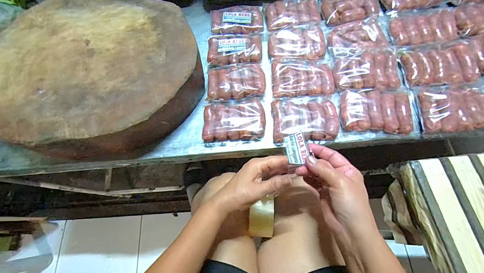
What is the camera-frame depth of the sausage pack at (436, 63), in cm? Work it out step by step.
Edge pixels: (403, 70), (483, 59)
Physical size across the view ≈ 17.2 cm
Size in the image = √((483 - 403)² + (70 - 59)²) = 81 px
Focal length ≈ 220 px
Depth = focal length · physical size / size in the image = 220 · 17.2 / 81 = 46.7 cm
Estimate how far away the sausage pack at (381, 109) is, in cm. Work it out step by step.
Edge pixels: (339, 109), (411, 113)
Physical size across the view ≈ 14.6 cm
Size in the image = √((411 - 339)² + (113 - 109)²) = 72 px
Depth = focal length · physical size / size in the image = 220 · 14.6 / 72 = 44.6 cm
